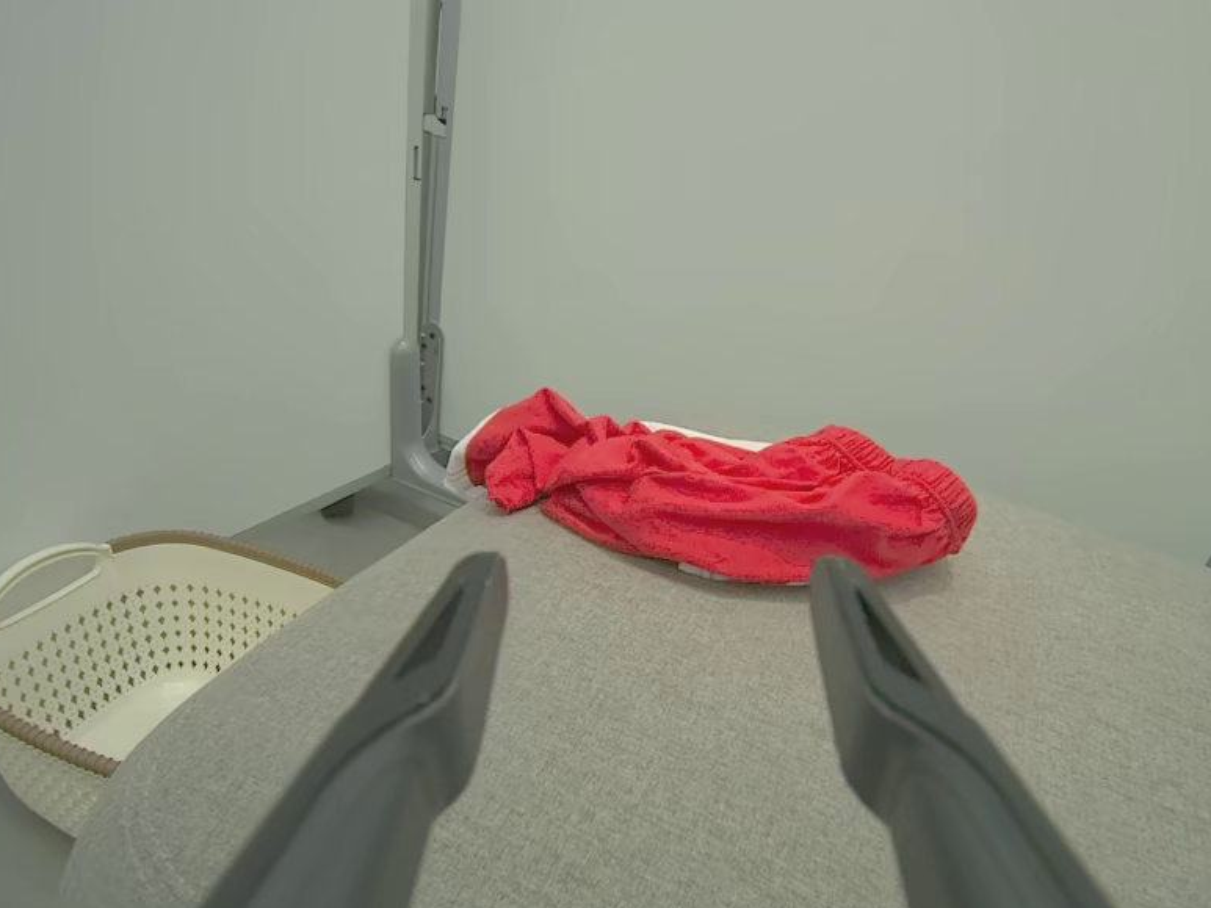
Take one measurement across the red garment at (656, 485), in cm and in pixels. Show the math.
Real size ≈ 28.1 cm
Edge pixels: (465, 461), (971, 527)
Size in pixels = √((971 − 465)² + (527 − 461)²) = 510 px
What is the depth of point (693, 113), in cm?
81.3
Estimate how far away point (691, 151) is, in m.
0.828
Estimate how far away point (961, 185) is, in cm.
73.4
